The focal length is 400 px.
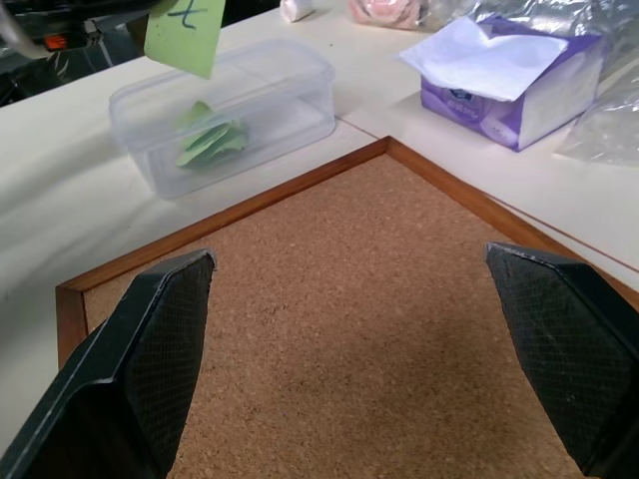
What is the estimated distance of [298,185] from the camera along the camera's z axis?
1.053 ft

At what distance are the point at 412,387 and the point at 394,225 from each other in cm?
12.0

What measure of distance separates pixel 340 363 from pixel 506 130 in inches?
9.33

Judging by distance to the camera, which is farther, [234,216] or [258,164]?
[258,164]

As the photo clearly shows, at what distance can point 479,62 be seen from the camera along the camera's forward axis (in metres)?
0.312

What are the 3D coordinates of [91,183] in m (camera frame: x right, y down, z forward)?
(-0.228, -0.058, 0.398)

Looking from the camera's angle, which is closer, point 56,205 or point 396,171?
point 396,171

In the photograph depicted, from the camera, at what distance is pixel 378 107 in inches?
16.24

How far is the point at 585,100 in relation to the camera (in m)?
0.332

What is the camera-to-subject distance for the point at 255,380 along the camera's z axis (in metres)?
0.209

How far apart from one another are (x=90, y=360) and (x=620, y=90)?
1.457 ft

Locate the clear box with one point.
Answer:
(290, 75)

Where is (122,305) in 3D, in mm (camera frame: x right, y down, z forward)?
(-34, 12, 68)

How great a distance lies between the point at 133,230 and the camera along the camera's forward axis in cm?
33.0

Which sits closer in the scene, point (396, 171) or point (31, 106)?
point (396, 171)

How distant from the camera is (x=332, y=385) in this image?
0.200 meters

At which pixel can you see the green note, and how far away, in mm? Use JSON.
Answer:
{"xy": [186, 37], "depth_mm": 245}

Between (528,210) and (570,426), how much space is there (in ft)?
0.784

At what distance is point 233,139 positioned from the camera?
0.368 metres
